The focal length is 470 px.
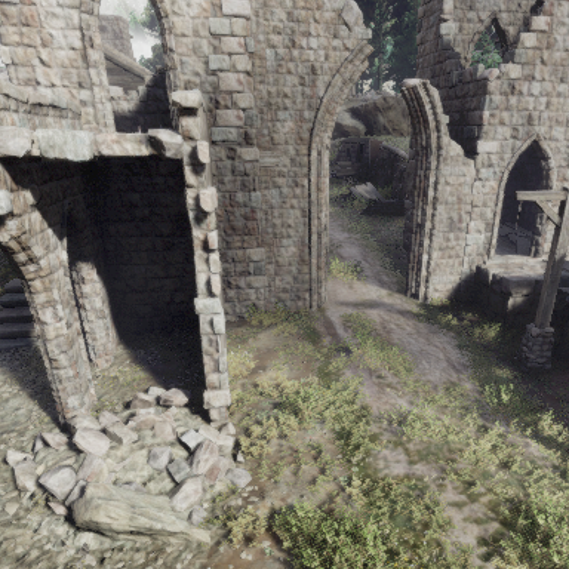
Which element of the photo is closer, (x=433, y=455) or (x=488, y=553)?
(x=488, y=553)

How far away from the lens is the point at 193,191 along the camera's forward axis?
977 centimetres

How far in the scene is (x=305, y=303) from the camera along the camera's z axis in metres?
16.2

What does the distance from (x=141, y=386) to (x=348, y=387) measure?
5.29 meters

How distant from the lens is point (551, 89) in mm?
15366

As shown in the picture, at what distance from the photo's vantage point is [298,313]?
52.5 feet

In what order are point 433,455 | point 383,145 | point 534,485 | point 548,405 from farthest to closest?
point 383,145
point 548,405
point 433,455
point 534,485

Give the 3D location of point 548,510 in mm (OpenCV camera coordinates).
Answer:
(4433, 3774, 7080)

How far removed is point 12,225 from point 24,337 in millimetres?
8115

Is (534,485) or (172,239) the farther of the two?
(172,239)

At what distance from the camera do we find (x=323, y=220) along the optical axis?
15.6 metres

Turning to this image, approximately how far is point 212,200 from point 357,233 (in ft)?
49.8

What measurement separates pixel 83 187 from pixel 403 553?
1146 cm

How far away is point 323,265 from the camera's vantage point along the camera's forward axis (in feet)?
52.7

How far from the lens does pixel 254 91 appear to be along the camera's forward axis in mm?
14133

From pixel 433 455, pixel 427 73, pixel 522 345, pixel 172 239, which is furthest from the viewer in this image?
pixel 427 73

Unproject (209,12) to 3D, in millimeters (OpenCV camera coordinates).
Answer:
(-1778, -6664, 13410)

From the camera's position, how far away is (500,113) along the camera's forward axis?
15355 millimetres

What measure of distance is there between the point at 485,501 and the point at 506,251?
493 inches

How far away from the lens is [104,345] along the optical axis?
13.3m

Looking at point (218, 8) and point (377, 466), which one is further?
point (218, 8)

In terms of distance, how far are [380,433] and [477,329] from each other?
6.59 metres

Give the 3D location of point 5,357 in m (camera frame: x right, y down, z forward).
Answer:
(-8.14, 2.28, 14.62)
